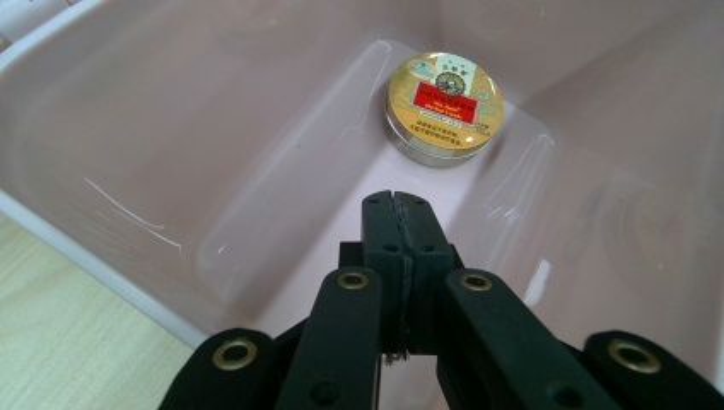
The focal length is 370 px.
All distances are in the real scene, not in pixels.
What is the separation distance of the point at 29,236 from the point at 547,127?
0.991ft

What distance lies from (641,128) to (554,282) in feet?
0.309

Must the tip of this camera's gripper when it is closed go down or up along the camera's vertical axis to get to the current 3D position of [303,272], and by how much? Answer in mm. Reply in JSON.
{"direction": "down", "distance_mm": 28}

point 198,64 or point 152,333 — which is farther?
point 152,333

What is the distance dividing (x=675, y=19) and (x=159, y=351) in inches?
11.01

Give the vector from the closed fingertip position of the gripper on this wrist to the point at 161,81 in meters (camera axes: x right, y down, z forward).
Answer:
(-0.077, -0.049, 0.010)

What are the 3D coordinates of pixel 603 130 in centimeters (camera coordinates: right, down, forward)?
(14.3, -4.4, 21.8)

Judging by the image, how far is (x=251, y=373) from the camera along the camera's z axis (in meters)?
0.055

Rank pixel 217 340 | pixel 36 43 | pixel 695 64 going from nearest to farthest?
pixel 217 340 → pixel 36 43 → pixel 695 64

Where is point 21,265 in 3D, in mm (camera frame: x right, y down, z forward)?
(-166, 29, 179)

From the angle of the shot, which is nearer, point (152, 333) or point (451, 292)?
point (451, 292)

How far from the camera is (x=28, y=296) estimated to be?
6.86 inches

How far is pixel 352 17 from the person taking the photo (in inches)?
8.47

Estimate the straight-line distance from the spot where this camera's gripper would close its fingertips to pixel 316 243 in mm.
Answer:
94

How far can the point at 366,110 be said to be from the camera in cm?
23.6

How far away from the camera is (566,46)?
19.9cm

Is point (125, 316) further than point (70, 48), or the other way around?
point (125, 316)

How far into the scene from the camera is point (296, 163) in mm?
216

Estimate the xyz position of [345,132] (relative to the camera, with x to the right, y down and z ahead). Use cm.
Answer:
(-1.0, -4.5, 22.7)

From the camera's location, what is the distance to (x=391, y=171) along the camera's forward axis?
0.729ft

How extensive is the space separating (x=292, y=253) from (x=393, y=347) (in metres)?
0.121

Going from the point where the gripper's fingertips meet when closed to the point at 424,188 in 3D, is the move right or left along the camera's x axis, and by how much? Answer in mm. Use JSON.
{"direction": "right", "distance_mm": 28}

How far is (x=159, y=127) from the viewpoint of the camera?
0.445 ft

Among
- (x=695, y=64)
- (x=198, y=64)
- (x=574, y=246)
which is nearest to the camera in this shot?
(x=198, y=64)

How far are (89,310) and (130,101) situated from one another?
115 millimetres

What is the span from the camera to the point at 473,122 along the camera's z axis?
210 millimetres

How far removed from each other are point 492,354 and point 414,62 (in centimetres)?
19.9
